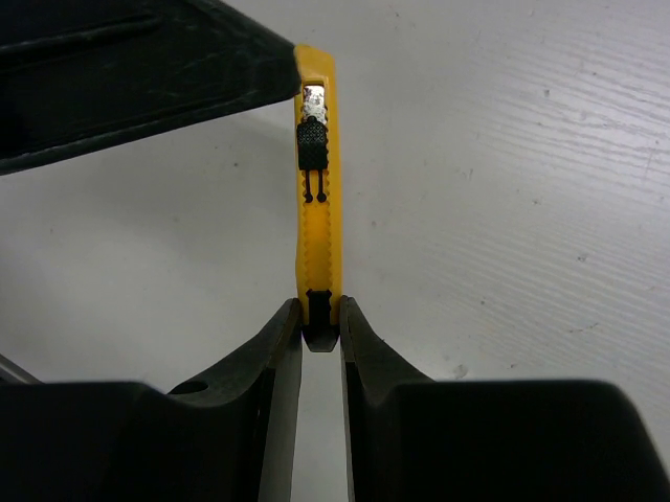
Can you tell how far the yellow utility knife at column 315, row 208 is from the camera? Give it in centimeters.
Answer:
I'd estimate 13.8 centimeters.
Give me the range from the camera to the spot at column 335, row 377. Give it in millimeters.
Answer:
Roughly 243 millimeters from the viewpoint.
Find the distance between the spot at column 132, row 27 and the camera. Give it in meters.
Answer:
0.095 meters.
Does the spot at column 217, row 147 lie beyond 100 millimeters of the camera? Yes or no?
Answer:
yes
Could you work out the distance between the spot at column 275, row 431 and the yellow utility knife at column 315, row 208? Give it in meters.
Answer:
Roughly 0.079 meters.
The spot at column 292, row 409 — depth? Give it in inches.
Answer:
4.1 inches from the camera.
